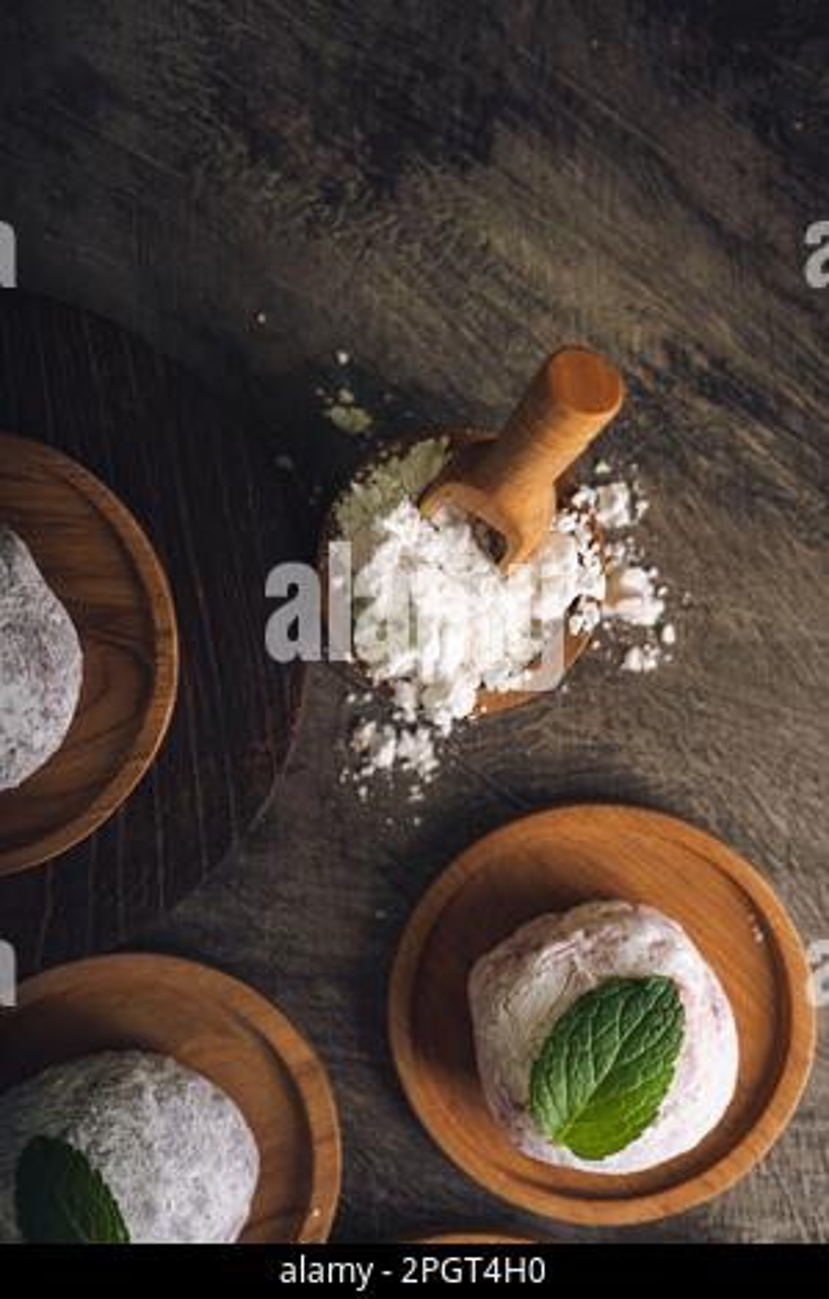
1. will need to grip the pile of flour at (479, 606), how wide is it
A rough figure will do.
approx. 8 cm
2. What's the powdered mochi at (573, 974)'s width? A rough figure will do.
approx. 7 cm
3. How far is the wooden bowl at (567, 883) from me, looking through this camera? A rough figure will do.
approx. 63 cm
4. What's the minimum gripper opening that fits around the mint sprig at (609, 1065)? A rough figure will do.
approx. 3 cm
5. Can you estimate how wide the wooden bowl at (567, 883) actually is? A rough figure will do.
approx. 12 cm
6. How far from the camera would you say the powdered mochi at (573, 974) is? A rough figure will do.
approx. 59 cm
